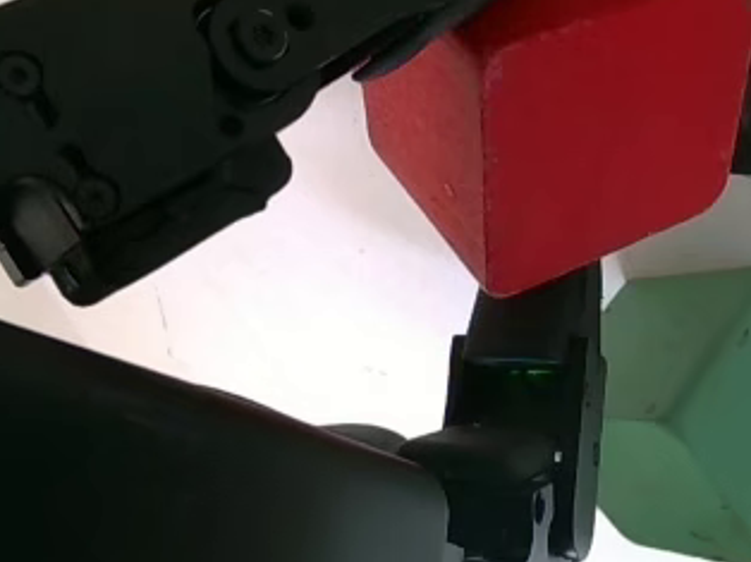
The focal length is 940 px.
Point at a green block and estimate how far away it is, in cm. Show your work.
Location: (735, 414)
Endpoints: (728, 559), (736, 270)
Span in pixels = √((736 - 728)² + (559 - 270)²) = 289 px
Physical span ≈ 6.6 cm
Distance from the camera = focal length · physical span / span in pixels = 940 · 6.6 / 289 = 21.5 cm
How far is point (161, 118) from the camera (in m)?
0.087
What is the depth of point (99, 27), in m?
0.084
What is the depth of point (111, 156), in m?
0.084
